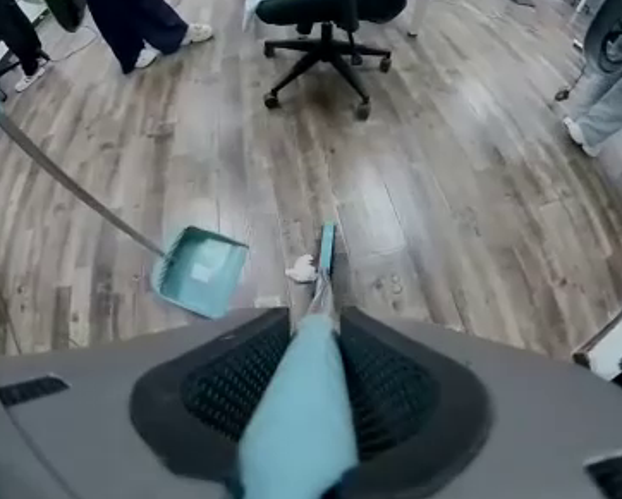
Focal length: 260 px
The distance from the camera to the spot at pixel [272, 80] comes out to 41.0 inches.
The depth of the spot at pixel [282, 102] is 39.4 inches.
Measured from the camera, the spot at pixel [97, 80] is 43.0 inches away.
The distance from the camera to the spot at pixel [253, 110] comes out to 38.9 inches.
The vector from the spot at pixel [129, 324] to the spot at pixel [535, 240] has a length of 57.4 inches.
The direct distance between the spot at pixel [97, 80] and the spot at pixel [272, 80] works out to 45.4 inches.
